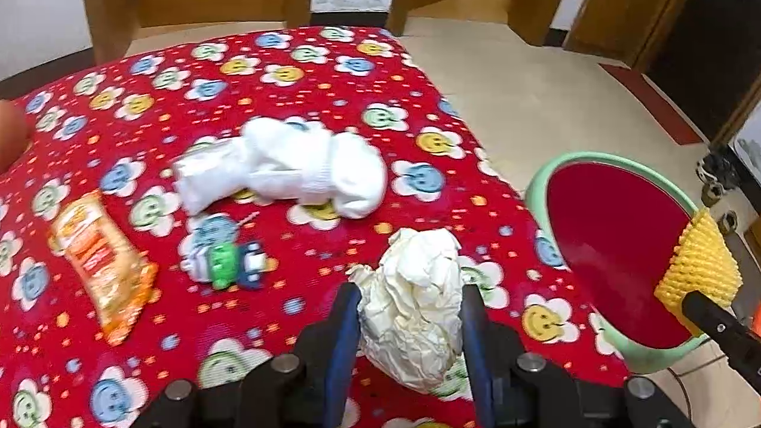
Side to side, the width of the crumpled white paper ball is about 1.2 inches.
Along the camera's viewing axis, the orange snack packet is 5.8 inches out.
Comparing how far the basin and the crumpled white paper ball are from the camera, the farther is the basin.
